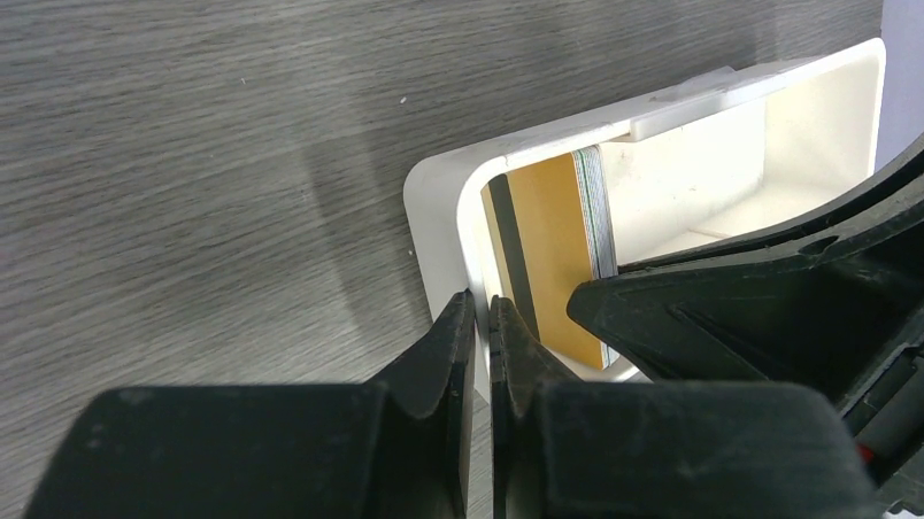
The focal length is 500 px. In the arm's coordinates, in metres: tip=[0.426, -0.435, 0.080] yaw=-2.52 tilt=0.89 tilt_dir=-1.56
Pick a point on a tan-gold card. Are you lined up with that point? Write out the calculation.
Tan-gold card: at (560, 243)
Going straight down, the gripper lands at: (396, 270)
Offset right in the picture ≈ 0.049 m
Offset up in the picture ≈ 0.012 m
Picture right, in the arm's axes = (cos(yaw), sin(yaw)) = (cos(-2.52), sin(-2.52)) = (-0.813, -0.582)
Picture up, in the arm's axes = (-sin(yaw), cos(yaw)) = (0.582, -0.813)
Move = offset right × picture right + offset up × picture up = 0.049 × (-0.813, -0.582) + 0.012 × (0.582, -0.813) = (-0.033, -0.038) m
Target = tip + move = (0.426, -0.435) + (-0.033, -0.038) = (0.393, -0.473) m
Distance to move = √((-0.033)² + (-0.038)²) = 0.050 m
Lined up (within 0.02 m)? 0.050 ≥ 0.02, so no
